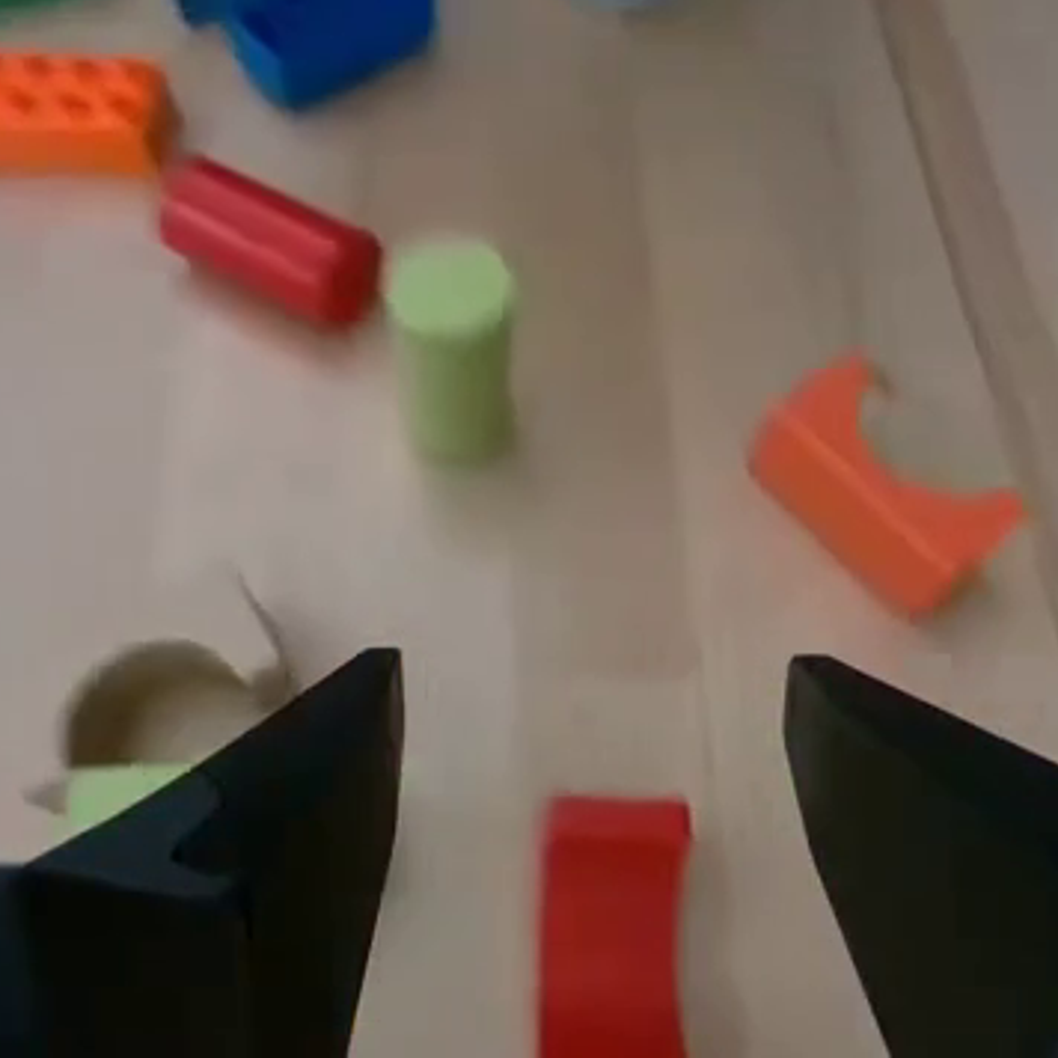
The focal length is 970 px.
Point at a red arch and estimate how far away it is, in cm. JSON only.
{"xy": [610, 916], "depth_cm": 20.4}
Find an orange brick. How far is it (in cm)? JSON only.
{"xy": [57, 108], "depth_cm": 29.8}
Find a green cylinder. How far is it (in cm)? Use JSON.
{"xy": [450, 343], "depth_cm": 21.7}
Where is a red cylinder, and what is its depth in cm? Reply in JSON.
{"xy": [268, 239], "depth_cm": 26.9}
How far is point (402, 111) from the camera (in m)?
0.327
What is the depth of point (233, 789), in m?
0.071
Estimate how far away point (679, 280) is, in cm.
29.6
